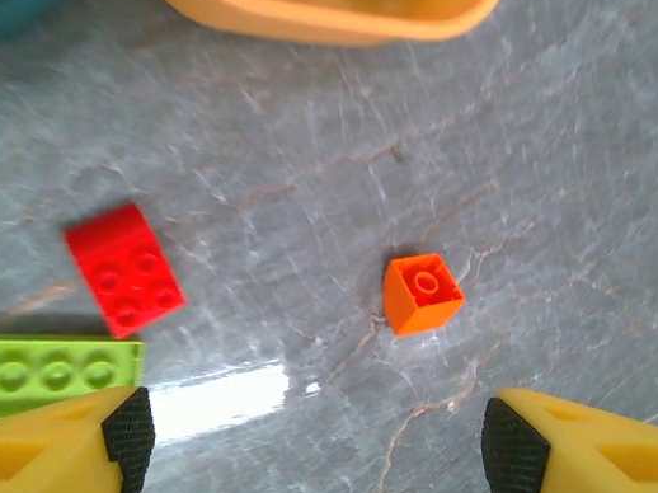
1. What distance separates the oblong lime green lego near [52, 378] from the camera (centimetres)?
19.8cm
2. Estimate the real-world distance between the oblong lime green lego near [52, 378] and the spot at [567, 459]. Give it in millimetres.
195mm
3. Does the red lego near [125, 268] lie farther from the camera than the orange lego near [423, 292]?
no
